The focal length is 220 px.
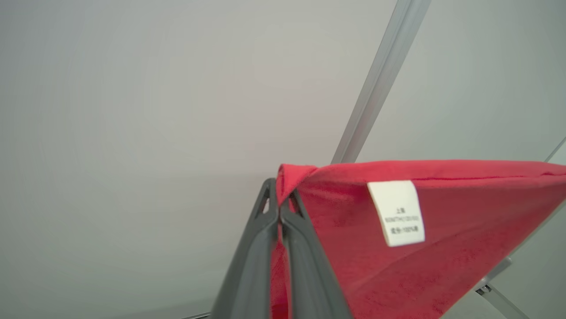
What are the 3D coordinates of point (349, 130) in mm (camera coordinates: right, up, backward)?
(129, 73, -415)

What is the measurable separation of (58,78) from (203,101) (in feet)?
0.489

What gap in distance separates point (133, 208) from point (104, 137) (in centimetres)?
12.3

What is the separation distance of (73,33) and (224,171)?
0.243 m

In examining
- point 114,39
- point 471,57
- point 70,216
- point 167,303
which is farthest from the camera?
point 167,303

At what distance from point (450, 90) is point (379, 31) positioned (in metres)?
0.216

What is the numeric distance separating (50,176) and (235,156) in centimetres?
23.7

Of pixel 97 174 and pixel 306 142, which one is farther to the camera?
pixel 306 142

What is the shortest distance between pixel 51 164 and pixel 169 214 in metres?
0.167

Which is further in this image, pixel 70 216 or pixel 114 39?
pixel 70 216

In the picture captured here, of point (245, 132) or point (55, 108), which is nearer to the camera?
point (55, 108)

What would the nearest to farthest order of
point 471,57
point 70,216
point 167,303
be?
point 70,216
point 471,57
point 167,303

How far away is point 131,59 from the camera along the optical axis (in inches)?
9.21

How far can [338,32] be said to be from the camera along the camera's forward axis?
0.315 metres

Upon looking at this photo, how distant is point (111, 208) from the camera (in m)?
0.317

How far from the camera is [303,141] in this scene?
402mm

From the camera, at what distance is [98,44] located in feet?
0.705

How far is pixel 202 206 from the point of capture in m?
0.388

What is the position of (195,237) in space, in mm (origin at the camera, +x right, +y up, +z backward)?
(-170, -133, -422)

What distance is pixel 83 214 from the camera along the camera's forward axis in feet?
0.993

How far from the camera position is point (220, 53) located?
0.269m

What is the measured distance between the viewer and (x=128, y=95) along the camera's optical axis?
252mm

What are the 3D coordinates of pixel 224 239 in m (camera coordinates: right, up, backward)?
(-0.123, -0.151, -0.462)
